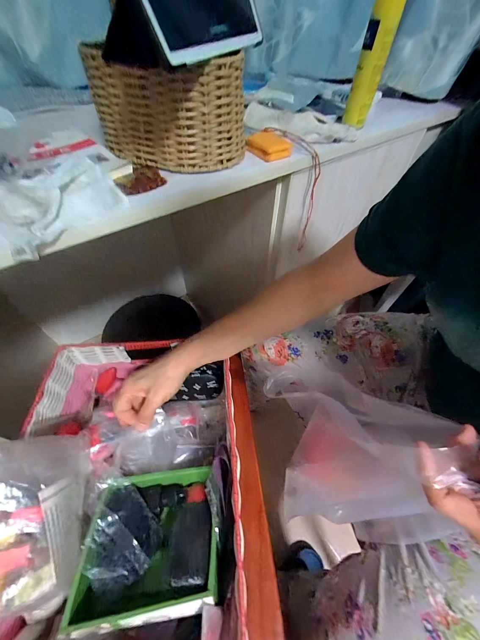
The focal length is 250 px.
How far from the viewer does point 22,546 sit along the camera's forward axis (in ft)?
0.72

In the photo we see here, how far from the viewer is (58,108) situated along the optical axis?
1.697ft

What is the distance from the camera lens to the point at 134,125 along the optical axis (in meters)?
0.32

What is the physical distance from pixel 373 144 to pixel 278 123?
197 millimetres

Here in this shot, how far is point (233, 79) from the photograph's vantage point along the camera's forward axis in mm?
293

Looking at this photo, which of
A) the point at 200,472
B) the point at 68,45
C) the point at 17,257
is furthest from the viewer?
the point at 68,45

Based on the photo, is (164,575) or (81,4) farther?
(81,4)

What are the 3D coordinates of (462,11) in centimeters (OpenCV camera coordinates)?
(46.6, -64.7, 51.9)

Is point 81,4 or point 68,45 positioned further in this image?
point 68,45

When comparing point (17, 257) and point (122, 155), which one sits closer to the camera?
point (17, 257)

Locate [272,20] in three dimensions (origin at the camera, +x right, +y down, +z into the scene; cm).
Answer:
(8.6, -79.1, 65.4)

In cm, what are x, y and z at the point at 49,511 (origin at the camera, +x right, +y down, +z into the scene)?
(-18.6, 18.7, 24.1)

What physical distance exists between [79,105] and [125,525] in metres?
0.77

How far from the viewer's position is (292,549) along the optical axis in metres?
0.67

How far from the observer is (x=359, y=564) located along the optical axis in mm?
326

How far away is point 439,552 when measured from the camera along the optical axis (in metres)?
0.29

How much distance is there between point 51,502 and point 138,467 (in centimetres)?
10.4

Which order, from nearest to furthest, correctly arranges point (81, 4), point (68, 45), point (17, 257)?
point (17, 257), point (81, 4), point (68, 45)

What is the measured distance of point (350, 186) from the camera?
524 millimetres

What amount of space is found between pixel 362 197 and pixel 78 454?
2.363 ft

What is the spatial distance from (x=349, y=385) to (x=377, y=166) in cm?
48.0

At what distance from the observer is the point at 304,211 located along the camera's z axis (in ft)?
1.56

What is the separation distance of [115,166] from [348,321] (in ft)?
1.51
